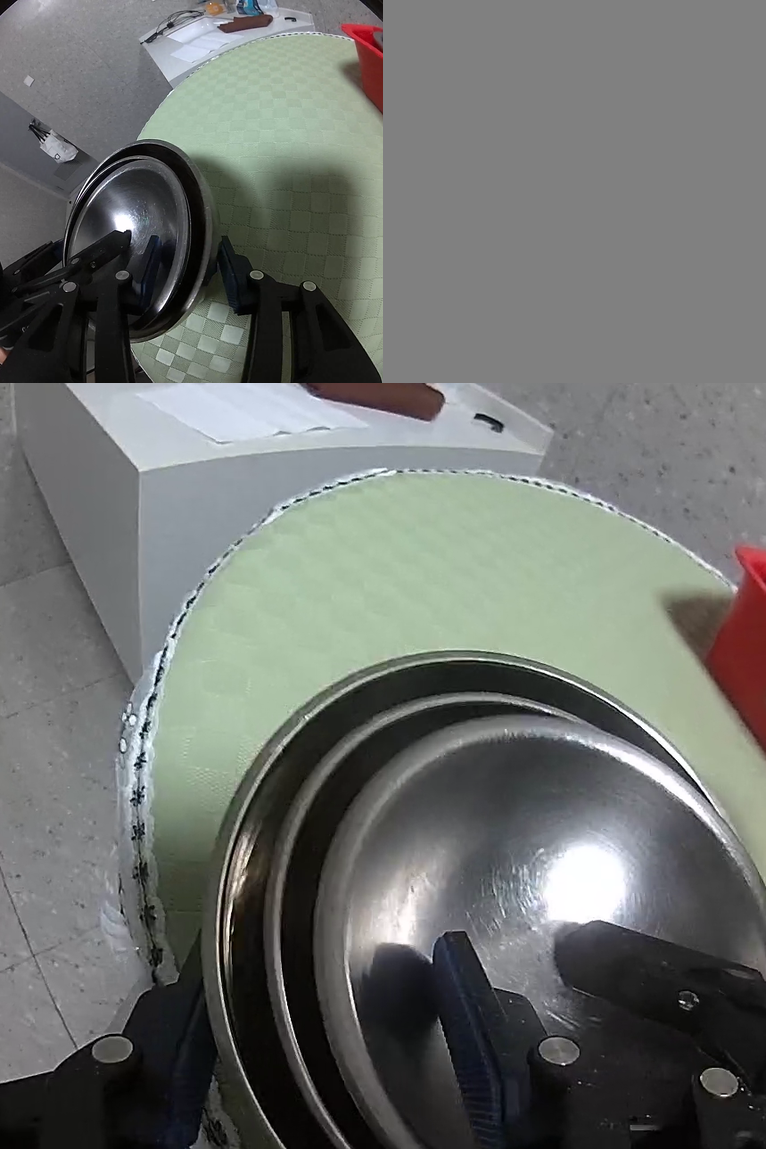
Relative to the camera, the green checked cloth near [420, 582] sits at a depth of two hundred ninety-one millimetres.
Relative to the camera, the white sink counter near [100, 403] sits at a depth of five hundred sixteen millimetres.
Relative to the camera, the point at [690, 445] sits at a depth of five hundred twenty-eight millimetres.
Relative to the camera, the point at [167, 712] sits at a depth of one hundred ninety-six millimetres.
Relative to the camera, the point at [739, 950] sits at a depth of one hundred thirty-nine millimetres.
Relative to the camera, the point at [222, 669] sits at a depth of two hundred sixteen millimetres.
